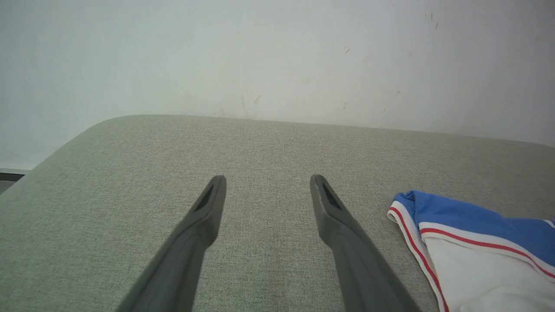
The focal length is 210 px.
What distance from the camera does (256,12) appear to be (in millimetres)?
450

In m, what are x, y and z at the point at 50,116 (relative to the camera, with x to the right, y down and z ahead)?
(-0.701, -0.154, 0.618)

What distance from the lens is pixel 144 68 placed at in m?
0.530

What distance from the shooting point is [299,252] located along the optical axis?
194 mm

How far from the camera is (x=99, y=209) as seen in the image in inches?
8.86

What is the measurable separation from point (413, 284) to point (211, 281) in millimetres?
172

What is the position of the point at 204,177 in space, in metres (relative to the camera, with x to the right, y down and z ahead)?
(-0.092, 0.014, 0.268)

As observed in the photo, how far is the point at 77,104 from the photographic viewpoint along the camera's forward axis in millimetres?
594

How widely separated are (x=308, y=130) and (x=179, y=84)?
378 millimetres

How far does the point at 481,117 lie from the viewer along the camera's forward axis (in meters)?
0.569

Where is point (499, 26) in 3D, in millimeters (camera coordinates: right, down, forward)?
(494, -312, 436)

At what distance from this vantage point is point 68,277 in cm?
17.0

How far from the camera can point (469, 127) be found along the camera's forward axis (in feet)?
1.933

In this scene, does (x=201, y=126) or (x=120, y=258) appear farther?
(x=201, y=126)

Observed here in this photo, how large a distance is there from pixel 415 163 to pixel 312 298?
0.268 m

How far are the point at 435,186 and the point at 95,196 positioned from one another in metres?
0.425

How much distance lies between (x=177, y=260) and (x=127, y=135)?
388 mm

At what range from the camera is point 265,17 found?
456mm

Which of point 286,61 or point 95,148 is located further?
point 286,61

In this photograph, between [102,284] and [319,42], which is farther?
[319,42]

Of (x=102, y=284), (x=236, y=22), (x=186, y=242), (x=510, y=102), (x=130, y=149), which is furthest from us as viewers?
(x=510, y=102)

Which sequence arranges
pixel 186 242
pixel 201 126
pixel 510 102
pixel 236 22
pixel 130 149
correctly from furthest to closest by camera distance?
pixel 510 102, pixel 236 22, pixel 201 126, pixel 130 149, pixel 186 242

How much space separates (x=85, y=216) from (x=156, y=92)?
0.450m
